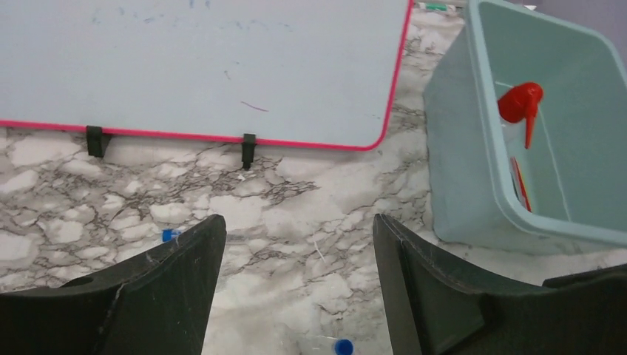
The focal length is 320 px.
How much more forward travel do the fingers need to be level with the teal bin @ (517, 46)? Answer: 33 cm more.
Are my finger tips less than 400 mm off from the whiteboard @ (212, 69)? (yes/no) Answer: Yes
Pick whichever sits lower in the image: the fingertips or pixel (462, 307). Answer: Pixel (462, 307) is lower in the image.
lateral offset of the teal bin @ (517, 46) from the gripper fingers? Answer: Looks like 28 cm right.
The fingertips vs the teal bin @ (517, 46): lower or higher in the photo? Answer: The fingertips are lower in the photo.
